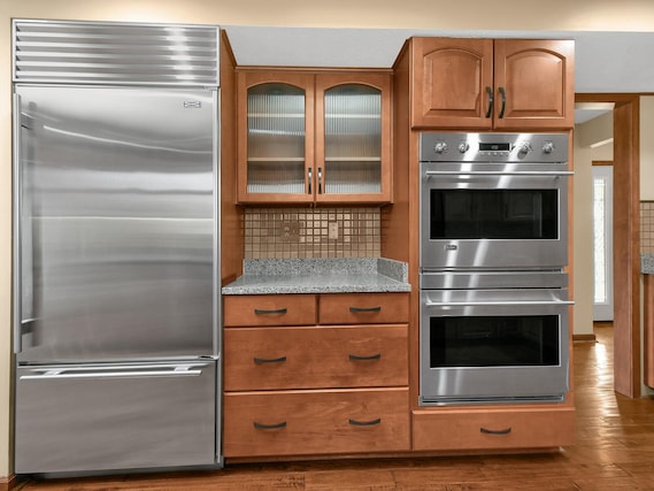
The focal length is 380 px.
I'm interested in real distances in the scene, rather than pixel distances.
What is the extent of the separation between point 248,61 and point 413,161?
112cm

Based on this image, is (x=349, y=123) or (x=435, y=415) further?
(x=349, y=123)

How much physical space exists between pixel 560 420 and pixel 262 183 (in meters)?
2.06

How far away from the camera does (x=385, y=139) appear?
2.31 m

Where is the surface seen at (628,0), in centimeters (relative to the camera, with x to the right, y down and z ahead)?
(151, -123, 197)

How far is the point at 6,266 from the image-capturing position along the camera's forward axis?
176cm

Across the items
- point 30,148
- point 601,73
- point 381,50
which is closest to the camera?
point 30,148

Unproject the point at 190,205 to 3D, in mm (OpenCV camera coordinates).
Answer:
(-651, -191, 1798)

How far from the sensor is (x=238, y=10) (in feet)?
6.06

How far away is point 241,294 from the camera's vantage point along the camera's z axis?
6.16ft

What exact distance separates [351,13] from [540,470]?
2.45m

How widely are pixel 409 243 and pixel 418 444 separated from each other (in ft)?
3.33

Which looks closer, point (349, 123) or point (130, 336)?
point (130, 336)

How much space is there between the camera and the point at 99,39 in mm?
1769

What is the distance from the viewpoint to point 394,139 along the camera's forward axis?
229 centimetres

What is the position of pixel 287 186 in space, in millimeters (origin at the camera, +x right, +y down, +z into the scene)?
(-240, -358, 2331)

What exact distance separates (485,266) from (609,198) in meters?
4.44

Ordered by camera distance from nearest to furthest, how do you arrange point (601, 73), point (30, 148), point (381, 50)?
point (30, 148)
point (381, 50)
point (601, 73)

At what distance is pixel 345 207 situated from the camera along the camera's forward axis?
8.59 ft

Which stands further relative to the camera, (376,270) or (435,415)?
(376,270)

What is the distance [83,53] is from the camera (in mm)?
1765

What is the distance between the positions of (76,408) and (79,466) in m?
0.27

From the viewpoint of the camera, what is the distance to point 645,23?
77.9 inches
